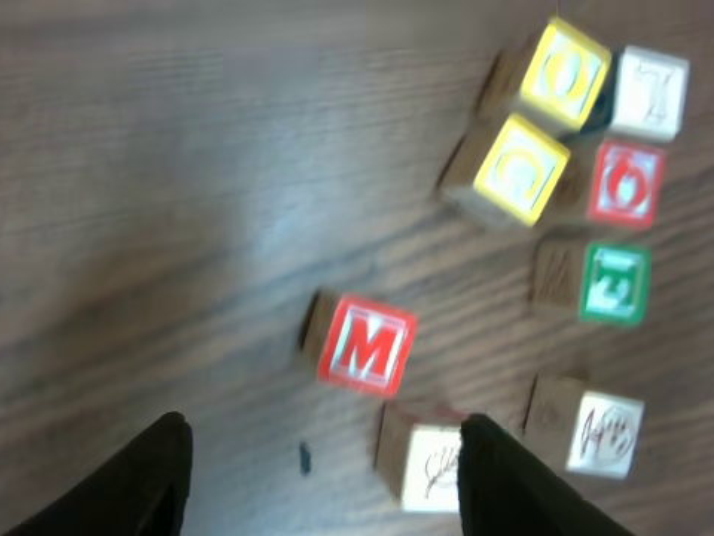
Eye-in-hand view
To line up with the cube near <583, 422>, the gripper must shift right.
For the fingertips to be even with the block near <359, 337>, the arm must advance three inches.
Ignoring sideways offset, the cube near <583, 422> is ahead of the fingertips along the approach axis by three inches.
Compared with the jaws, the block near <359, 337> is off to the right.
